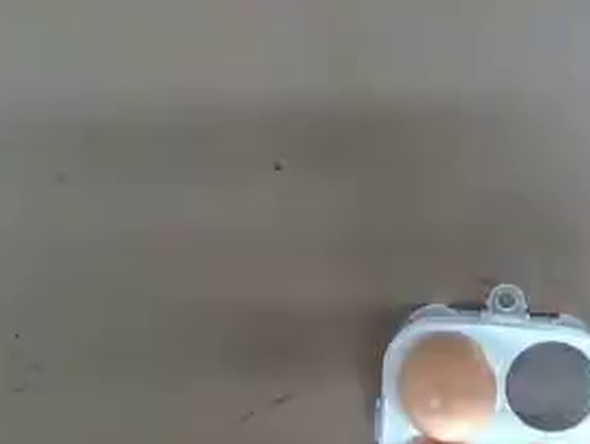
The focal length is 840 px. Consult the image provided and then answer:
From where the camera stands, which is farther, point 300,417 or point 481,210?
point 300,417

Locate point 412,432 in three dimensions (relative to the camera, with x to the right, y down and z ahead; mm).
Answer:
(51, 92, 356)

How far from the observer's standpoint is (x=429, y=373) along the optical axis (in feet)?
1.115

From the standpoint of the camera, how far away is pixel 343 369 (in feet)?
1.303

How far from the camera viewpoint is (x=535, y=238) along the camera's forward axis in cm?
36.9

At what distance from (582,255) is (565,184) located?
0.110 feet

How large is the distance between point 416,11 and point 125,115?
142mm

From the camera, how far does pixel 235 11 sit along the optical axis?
386 mm

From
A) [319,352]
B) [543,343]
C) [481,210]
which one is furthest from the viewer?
[319,352]

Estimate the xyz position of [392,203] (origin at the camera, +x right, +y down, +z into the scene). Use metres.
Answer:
(0.046, -0.008, 0.382)

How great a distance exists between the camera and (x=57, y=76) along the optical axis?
409 mm

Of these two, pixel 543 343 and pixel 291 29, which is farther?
pixel 291 29

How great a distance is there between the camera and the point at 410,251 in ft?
1.256

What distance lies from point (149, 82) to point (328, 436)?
0.610ft

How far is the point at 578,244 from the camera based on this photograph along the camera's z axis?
1.196 ft

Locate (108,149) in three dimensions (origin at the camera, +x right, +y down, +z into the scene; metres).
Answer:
(-0.085, -0.033, 0.409)

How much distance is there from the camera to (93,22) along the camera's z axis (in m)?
0.402

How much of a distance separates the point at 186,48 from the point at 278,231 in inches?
3.65

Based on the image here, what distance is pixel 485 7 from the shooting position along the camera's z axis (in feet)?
1.184

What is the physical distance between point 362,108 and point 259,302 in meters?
0.104

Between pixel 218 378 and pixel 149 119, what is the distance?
0.415ft

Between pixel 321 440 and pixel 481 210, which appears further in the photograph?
pixel 321 440

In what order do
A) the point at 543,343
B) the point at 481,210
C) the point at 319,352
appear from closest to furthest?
the point at 543,343 < the point at 481,210 < the point at 319,352
